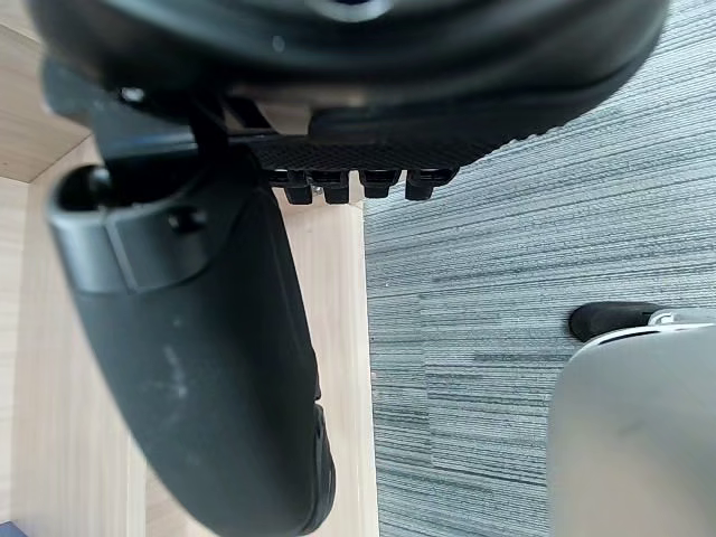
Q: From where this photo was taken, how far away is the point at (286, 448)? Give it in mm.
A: 68 millimeters.
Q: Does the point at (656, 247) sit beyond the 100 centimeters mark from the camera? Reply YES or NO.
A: NO.
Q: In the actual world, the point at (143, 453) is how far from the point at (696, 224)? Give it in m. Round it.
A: 0.64 meters.
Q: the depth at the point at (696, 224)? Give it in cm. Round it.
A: 46 centimeters.
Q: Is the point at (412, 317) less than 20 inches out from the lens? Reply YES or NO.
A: NO.
